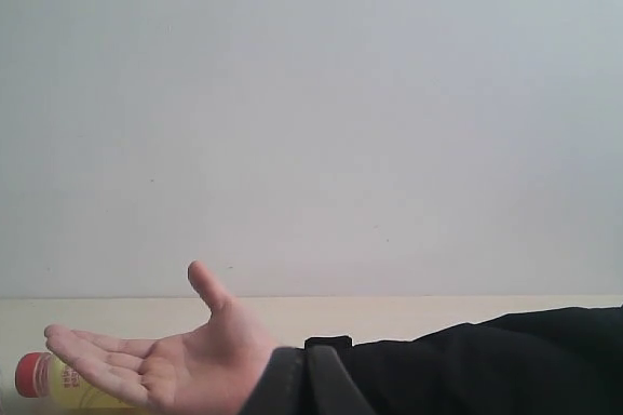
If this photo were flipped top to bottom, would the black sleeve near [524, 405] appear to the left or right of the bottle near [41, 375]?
Right.

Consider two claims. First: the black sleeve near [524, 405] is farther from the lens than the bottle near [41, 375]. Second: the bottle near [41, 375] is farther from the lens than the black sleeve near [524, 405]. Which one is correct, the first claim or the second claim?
The second claim.

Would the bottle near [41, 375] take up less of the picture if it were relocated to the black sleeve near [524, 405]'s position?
No.

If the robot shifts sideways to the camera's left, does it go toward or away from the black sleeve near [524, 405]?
Away from.

